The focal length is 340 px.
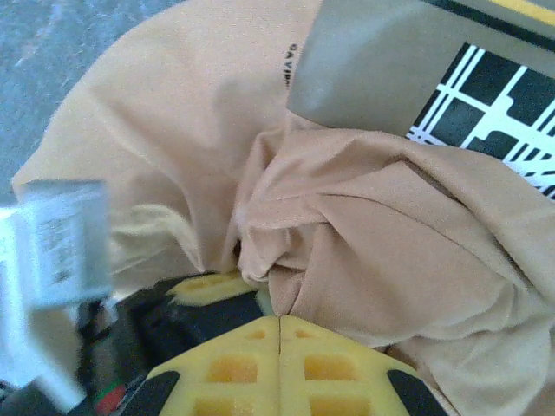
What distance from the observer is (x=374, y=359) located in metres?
0.07

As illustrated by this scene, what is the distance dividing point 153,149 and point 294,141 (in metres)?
0.08

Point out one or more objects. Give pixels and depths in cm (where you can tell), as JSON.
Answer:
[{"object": "white label", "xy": [65, 235]}, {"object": "t-shirt", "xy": [390, 243], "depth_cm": 11.0}]

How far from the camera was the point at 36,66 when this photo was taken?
0.26 metres

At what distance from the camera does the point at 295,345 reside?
0.07m

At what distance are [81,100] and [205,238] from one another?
3.92 inches

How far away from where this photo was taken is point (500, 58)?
10.4 centimetres

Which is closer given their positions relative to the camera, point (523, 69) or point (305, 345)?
point (305, 345)

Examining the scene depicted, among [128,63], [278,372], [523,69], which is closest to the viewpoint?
[278,372]

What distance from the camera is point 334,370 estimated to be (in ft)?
0.23

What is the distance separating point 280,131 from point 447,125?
6.9cm

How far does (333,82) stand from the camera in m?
0.13

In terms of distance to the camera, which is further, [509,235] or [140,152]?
[140,152]

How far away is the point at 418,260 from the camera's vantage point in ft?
0.36

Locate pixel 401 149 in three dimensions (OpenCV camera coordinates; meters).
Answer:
(0.040, -0.018, 0.112)

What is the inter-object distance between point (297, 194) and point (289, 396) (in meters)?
0.07

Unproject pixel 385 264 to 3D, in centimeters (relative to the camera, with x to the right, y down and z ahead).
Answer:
(3.4, 1.9, 10.9)

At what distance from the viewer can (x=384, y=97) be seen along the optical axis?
12.3 centimetres
